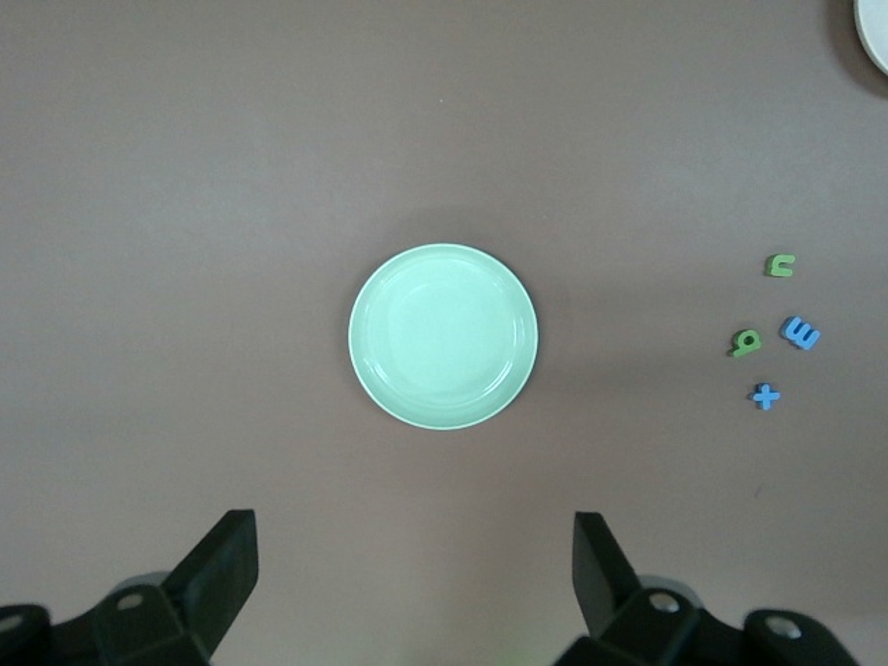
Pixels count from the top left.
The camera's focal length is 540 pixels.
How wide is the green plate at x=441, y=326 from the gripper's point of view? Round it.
Approx. 20 centimeters
